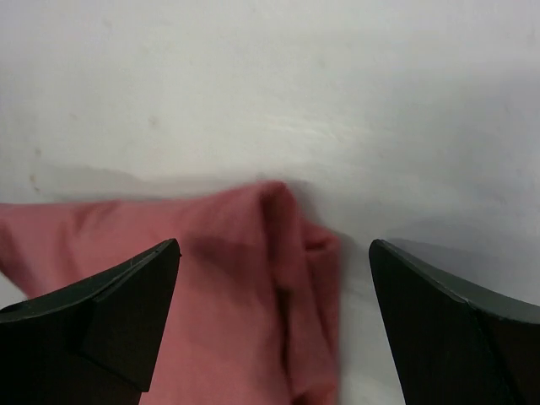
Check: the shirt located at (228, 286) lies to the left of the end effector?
Yes.
